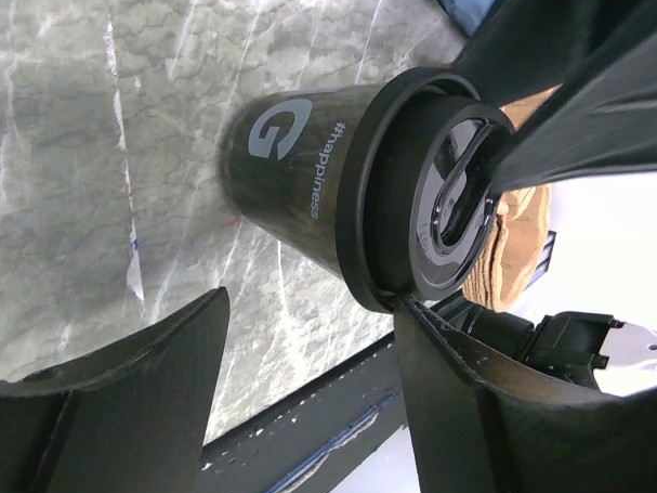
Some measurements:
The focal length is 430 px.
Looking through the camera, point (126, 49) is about 0.155 metres away.
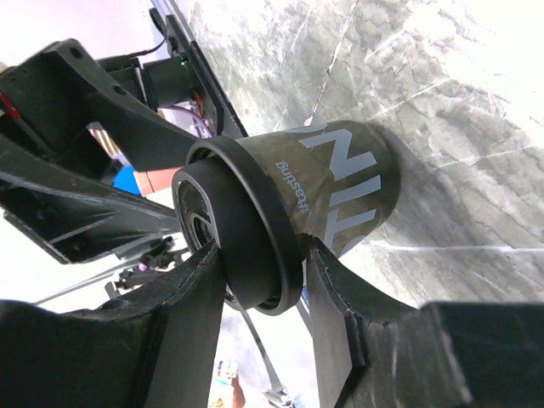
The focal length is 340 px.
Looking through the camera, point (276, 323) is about 0.587 metres away.
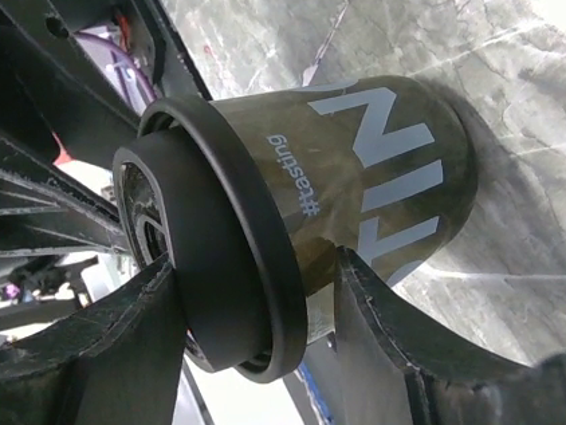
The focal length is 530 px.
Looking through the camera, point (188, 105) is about 0.135 metres away.
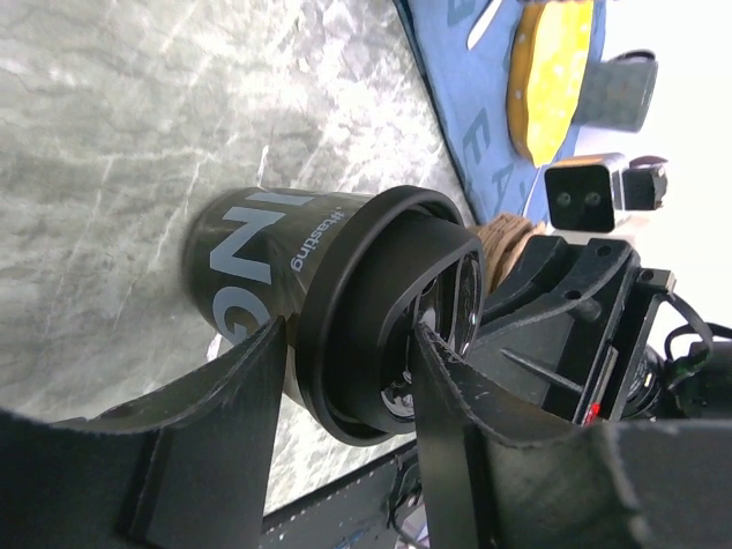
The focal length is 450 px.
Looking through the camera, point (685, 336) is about 0.273 metres away.
